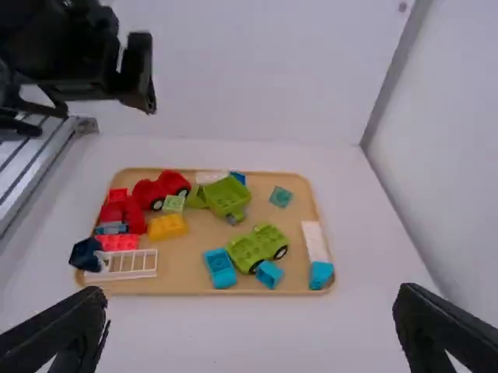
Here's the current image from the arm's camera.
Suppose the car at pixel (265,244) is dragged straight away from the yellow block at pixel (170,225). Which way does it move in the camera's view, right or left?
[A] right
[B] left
A
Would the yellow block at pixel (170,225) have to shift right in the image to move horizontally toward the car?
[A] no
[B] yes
B
